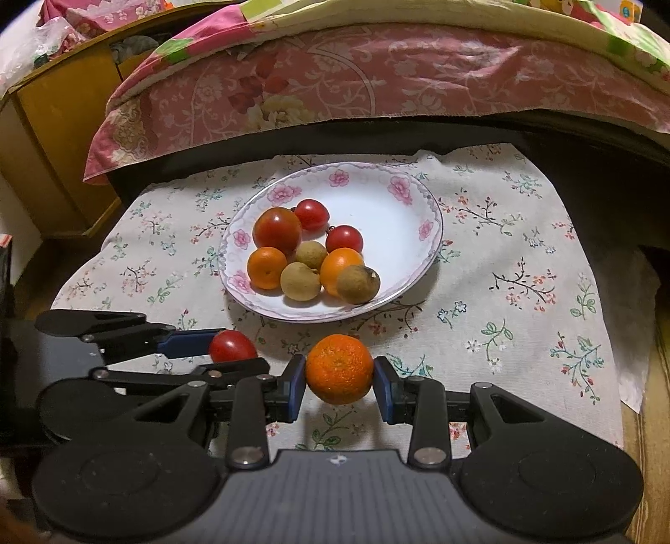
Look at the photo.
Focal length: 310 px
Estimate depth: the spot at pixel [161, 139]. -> Roughly 37.3 centimetres
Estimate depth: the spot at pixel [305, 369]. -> Roughly 13.8 centimetres
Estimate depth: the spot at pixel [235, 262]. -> Roughly 25.0 centimetres
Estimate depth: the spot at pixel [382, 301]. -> Roughly 19.2 centimetres
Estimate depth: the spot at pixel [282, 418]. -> Roughly 9.9 centimetres
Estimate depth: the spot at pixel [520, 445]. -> Roughly 5.3 centimetres
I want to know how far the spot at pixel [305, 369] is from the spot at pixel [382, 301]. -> Roughly 7.4 centimetres
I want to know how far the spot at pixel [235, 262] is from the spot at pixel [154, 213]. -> Roughly 23.5 centimetres
